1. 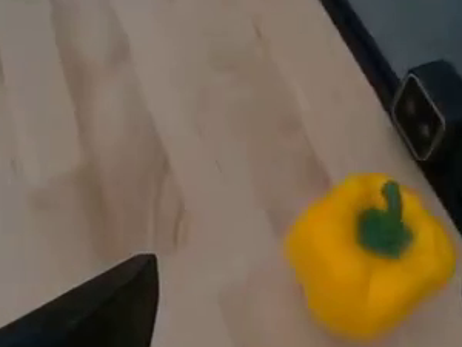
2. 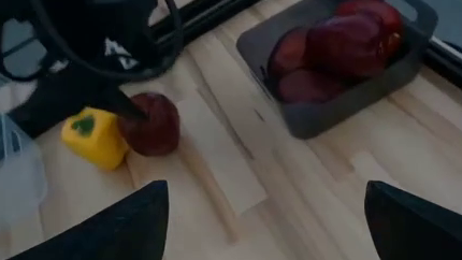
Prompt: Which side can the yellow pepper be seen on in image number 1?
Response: right

